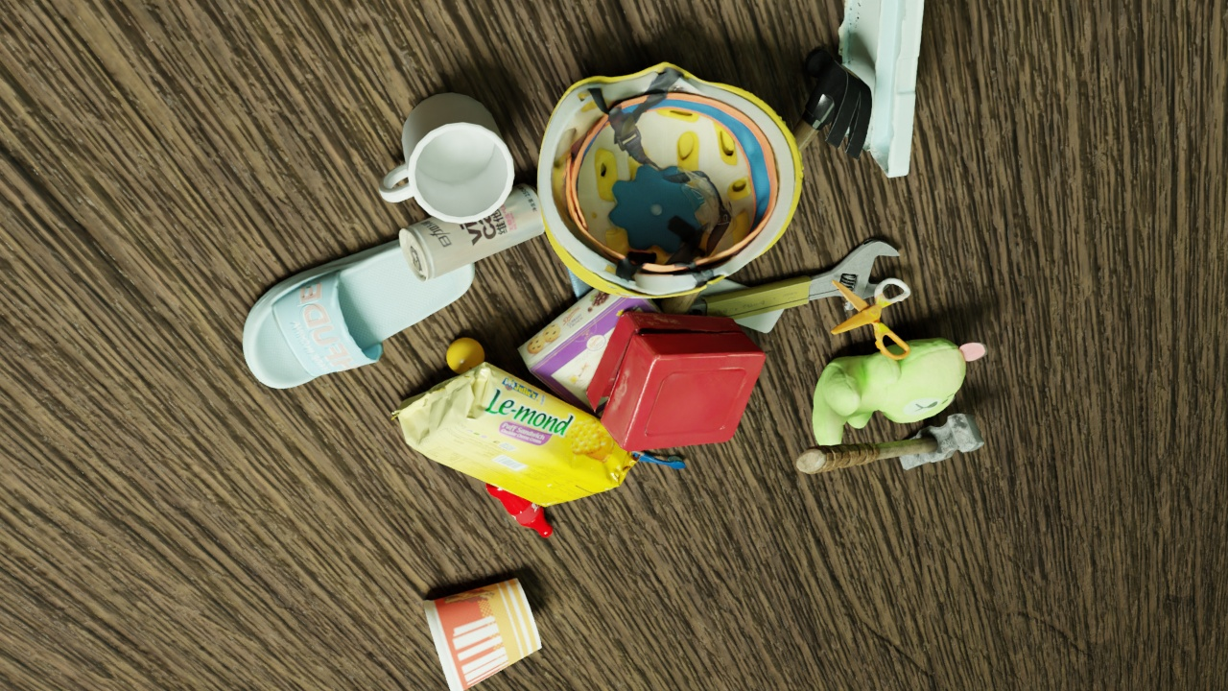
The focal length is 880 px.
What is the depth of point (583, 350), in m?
0.95
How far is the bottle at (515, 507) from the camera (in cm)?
107.7
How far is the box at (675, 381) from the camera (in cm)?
94.1
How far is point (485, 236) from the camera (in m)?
0.81
